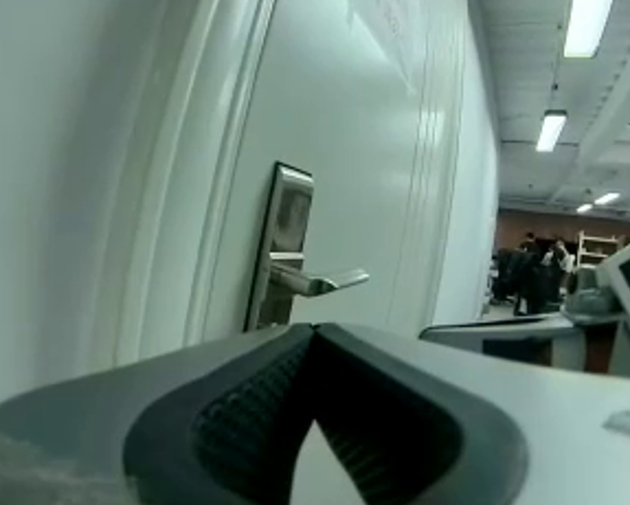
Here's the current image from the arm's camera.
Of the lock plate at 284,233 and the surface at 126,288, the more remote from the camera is the lock plate at 284,233.
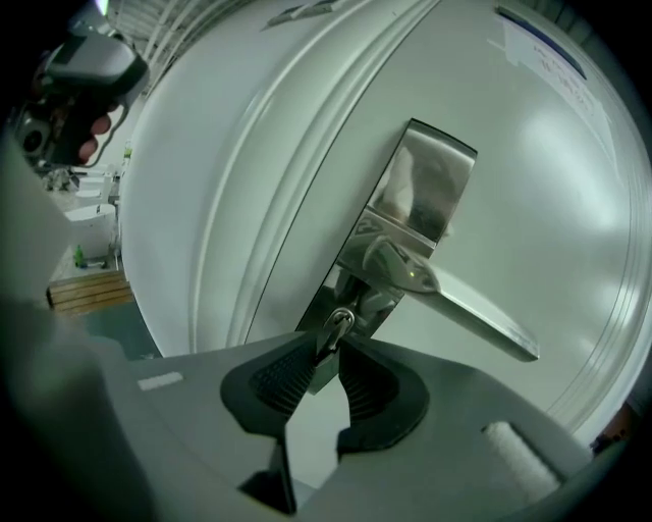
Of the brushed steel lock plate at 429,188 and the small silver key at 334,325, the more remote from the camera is the small silver key.
